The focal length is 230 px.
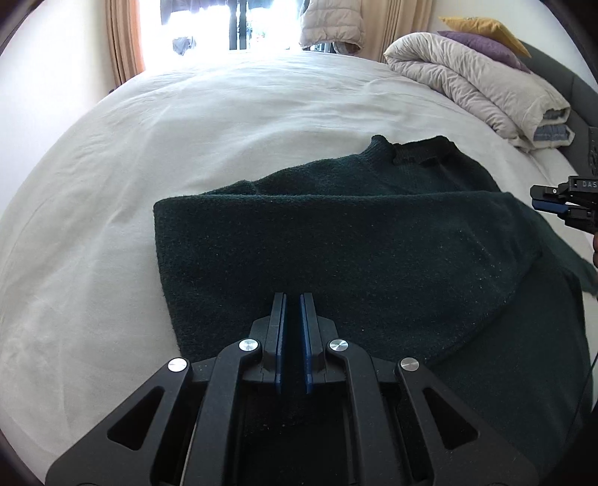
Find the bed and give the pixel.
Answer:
(186,131)

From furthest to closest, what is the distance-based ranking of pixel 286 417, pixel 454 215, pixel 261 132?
pixel 261 132, pixel 454 215, pixel 286 417

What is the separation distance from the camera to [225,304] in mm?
124

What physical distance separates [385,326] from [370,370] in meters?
0.074

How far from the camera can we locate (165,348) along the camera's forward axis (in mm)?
126

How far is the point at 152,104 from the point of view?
1.123 feet

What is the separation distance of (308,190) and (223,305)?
4.50 inches

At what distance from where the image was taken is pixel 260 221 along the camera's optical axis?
0.145 meters

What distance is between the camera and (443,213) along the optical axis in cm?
18.8

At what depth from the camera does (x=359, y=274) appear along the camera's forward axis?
5.68 inches

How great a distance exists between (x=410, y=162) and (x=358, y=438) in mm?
294

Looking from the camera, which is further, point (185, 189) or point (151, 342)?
point (185, 189)

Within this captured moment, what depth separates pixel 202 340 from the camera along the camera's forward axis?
112mm

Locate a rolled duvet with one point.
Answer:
(478, 82)

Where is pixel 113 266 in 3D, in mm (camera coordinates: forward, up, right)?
(153, -19, -152)

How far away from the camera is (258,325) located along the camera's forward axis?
0.092 metres

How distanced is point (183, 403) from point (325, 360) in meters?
0.050

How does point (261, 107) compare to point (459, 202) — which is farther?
point (261, 107)

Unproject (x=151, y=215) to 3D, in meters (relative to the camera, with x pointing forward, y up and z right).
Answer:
(0.187, 0.027, -0.131)

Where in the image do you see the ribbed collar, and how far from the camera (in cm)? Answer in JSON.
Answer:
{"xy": [411, 149], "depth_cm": 25.8}
